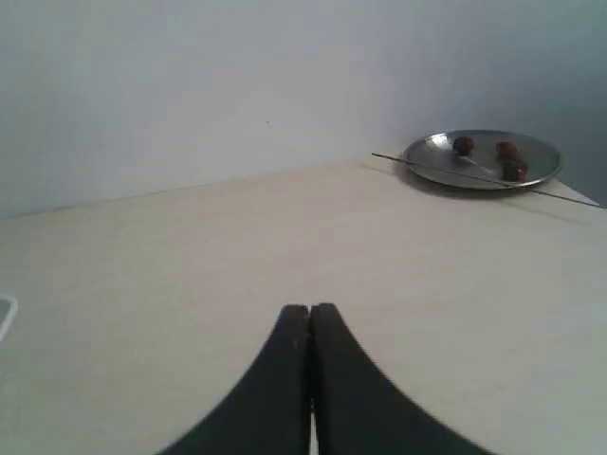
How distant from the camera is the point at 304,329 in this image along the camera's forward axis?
0.101 metres

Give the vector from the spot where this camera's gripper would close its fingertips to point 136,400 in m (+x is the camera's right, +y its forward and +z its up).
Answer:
(-0.125, 0.229, -0.108)

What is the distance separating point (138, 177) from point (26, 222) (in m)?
0.152

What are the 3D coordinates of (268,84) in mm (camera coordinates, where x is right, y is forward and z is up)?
(-44, 619, 165)

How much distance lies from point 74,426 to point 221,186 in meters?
0.385

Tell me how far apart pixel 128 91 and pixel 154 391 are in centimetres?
38.1

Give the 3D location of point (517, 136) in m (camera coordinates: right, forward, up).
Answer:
(0.312, 0.683, 0.105)

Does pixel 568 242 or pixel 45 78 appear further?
pixel 45 78

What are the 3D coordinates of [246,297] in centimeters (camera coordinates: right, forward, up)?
(-5.3, 44.4, -8.4)

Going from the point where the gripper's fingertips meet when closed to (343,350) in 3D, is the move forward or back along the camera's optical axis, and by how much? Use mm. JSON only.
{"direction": "back", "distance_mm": 28}

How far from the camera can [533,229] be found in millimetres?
504

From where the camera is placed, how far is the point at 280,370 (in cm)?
8.5

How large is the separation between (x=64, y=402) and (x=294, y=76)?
0.450m

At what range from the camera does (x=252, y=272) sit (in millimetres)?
477

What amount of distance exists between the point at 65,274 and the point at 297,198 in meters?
0.282

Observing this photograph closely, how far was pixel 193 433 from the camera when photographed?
0.067 metres

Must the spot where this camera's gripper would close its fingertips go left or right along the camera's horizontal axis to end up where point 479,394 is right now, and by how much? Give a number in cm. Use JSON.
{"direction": "right", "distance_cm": 12.2}

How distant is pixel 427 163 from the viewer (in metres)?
0.657

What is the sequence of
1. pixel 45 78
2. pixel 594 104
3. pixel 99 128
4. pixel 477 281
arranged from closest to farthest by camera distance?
pixel 477 281 → pixel 45 78 → pixel 99 128 → pixel 594 104

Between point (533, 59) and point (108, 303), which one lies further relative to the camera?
point (533, 59)

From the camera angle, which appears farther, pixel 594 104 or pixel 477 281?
pixel 594 104

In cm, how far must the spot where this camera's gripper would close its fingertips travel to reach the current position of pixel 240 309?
31.9

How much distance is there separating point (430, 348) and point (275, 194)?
0.321m

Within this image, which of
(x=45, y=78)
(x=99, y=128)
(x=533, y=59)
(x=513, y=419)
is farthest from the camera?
(x=533, y=59)

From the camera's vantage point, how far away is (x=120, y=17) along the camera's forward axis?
1.779ft

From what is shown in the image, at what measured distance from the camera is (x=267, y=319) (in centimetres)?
41.4

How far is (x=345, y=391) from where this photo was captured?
0.254ft
